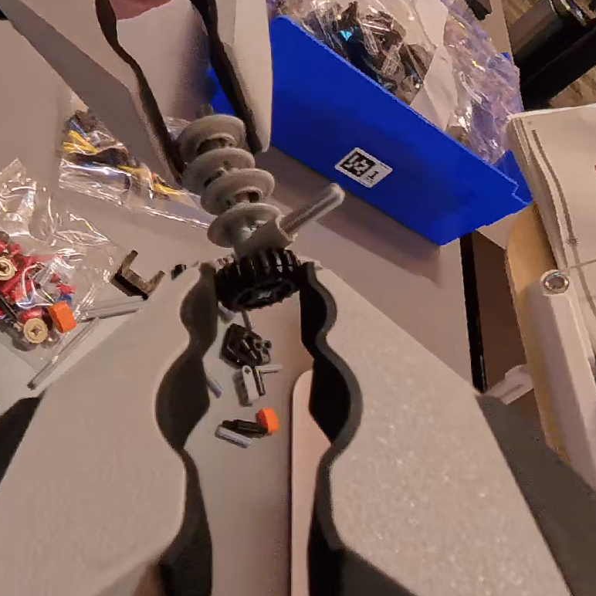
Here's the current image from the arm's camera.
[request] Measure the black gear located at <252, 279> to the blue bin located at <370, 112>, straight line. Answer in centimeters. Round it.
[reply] Around 37 centimeters, point to point.
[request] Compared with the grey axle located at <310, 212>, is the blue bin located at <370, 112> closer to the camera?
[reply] Nope
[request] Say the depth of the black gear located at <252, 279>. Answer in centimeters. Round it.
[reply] The camera is 14 centimeters from the black gear located at <252, 279>.
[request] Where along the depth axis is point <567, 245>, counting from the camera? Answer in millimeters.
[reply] Around 333 millimeters.
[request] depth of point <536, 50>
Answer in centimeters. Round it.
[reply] 345 centimeters.
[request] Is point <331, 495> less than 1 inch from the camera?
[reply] Nope
